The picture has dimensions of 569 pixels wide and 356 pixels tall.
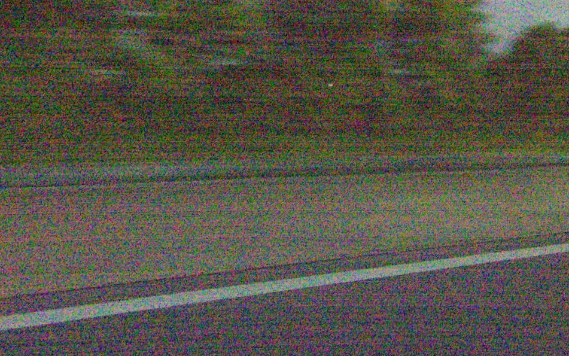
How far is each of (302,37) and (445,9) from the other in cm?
842

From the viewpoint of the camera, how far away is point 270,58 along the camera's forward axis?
3035cm

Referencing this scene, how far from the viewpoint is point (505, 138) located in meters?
36.2

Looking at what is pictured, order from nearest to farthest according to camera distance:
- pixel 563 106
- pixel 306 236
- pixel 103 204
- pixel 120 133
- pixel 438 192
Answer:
pixel 103 204 → pixel 306 236 → pixel 438 192 → pixel 120 133 → pixel 563 106

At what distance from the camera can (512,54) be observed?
122 feet

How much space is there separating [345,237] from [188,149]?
23687 mm

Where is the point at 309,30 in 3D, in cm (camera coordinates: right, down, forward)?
(131, -735, 3025)

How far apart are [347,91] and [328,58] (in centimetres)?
200

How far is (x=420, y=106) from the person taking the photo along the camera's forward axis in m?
34.8

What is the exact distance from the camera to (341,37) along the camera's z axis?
31.6 metres

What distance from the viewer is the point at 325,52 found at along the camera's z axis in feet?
103

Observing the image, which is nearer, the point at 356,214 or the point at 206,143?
the point at 356,214

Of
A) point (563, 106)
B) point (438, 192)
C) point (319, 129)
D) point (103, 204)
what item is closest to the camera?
point (103, 204)

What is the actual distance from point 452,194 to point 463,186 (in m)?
0.22

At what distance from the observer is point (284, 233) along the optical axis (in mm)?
5963

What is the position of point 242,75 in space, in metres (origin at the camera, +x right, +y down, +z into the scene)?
(-2.15, -5.16, 31.41)

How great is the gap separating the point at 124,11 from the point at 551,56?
26030 mm

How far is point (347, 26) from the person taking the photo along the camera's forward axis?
1204 inches

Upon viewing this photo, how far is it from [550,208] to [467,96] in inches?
1160

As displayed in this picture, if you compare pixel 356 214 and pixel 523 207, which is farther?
pixel 523 207

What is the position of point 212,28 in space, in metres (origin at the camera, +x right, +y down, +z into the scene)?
(-3.76, -7.68, 32.06)

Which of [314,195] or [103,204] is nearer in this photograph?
[103,204]

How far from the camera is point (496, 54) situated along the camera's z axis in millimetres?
36518
